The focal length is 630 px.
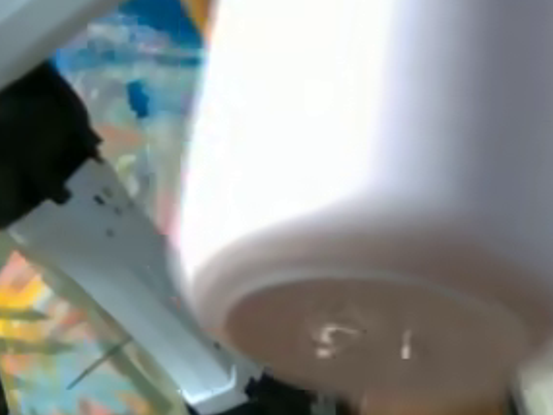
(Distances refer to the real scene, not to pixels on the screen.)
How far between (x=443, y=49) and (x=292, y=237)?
0.102 feet

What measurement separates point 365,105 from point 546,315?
1.34 inches

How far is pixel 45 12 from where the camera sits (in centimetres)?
31.9

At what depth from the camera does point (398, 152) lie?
0.242 feet

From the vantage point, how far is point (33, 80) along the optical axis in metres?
0.389

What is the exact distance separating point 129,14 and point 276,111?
36.69 inches

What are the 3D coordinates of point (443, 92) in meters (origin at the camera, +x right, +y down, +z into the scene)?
(0.021, -0.014, 0.077)

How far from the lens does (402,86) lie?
77mm

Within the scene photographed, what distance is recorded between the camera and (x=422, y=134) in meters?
0.074

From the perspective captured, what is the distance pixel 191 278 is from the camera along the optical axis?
85 mm

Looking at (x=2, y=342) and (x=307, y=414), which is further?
(x=2, y=342)

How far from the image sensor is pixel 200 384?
45.0 centimetres

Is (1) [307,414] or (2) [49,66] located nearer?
(2) [49,66]

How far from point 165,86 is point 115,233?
620 mm

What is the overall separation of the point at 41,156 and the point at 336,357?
0.331m

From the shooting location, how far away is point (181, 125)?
3.355 ft

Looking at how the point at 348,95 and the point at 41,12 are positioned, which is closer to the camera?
the point at 348,95

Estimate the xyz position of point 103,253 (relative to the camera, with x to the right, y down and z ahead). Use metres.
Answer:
(-0.110, 0.029, 0.408)

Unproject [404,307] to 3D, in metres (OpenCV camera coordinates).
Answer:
(0.016, 0.012, 0.079)

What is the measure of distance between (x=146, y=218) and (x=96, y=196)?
0.049 m

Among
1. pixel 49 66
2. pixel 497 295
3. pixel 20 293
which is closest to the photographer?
pixel 497 295

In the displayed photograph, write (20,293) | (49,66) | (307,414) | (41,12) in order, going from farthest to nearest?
(20,293) → (307,414) → (49,66) → (41,12)

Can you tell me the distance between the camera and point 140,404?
4.485 feet
